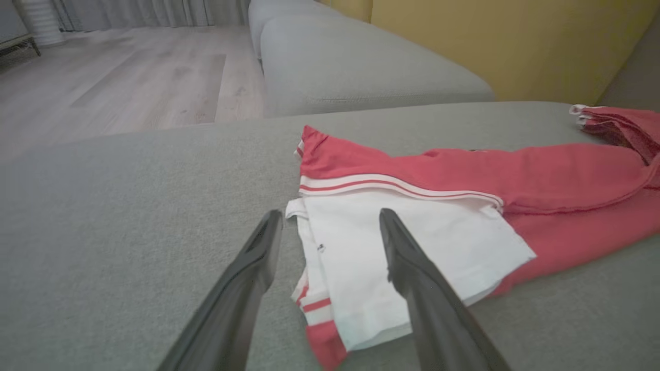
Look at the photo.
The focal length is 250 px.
Q: what is distance of the sleeve at (358, 251) to the camera
Answer in inches.
A: 6.6 inches
Q: The spot at pixel (166, 23) vs the wooden floor at (128, 77), which is nearer the lens?
A: The wooden floor at (128, 77)
Q: Of the spot at pixel (428, 107) and the spot at pixel (65, 75), which one is farther from the camera?
A: The spot at pixel (65, 75)
